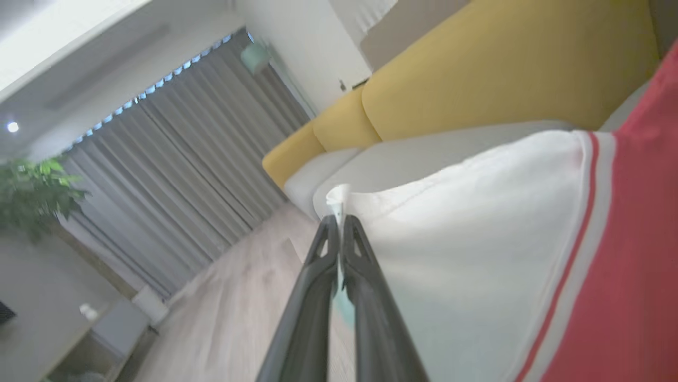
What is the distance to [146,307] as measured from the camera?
2.496 metres

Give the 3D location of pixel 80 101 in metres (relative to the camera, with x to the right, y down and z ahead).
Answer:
(-2.762, -1.082, 2.625)

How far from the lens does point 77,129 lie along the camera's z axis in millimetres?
2671

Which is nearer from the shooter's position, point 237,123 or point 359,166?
point 359,166

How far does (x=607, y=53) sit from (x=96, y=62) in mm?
3717

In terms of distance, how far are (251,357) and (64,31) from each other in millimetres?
2998

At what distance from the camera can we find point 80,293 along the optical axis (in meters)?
2.266

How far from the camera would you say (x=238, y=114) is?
3.309 metres

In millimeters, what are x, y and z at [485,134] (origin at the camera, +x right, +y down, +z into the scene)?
(433, -201, 754)

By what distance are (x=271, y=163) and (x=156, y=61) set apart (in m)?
1.818

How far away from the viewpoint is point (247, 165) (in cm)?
341.6

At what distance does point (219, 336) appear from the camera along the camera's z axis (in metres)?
1.562

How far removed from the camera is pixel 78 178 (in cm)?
257.2

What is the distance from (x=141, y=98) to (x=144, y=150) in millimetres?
611

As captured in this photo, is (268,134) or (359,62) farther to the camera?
(268,134)

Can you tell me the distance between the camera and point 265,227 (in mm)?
3127

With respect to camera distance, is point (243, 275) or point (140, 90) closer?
point (243, 275)
